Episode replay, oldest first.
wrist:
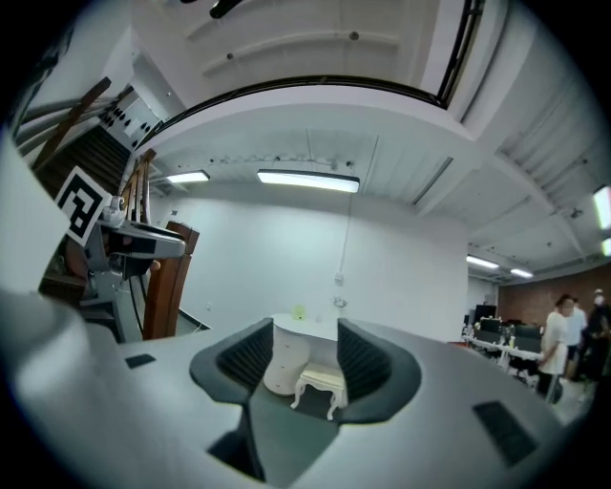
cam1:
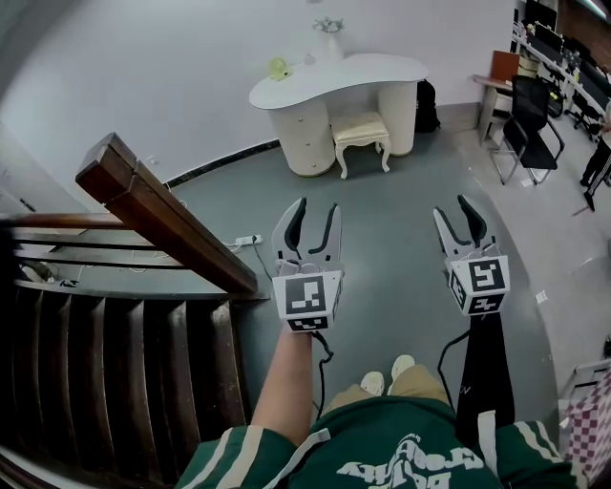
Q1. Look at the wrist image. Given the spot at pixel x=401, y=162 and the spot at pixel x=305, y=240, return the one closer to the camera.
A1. spot at pixel x=401, y=162

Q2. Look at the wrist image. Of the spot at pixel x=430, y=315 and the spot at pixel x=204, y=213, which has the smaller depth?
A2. spot at pixel x=430, y=315

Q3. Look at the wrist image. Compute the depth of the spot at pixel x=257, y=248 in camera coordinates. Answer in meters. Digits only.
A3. 2.05

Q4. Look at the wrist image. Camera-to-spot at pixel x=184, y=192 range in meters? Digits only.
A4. 2.78

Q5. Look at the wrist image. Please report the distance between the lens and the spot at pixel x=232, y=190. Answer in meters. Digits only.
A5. 2.47

